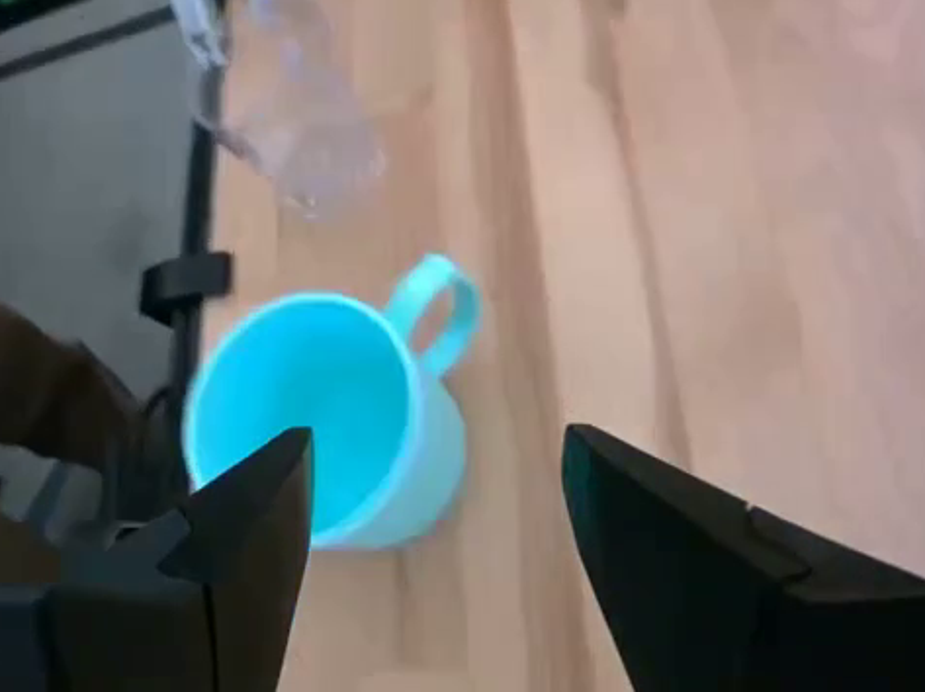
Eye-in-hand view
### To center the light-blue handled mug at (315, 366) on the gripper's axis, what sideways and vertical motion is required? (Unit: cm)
left: 3.4, then down: 3.9

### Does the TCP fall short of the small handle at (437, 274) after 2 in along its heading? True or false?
True

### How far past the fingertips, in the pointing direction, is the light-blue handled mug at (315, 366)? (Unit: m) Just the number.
0.134

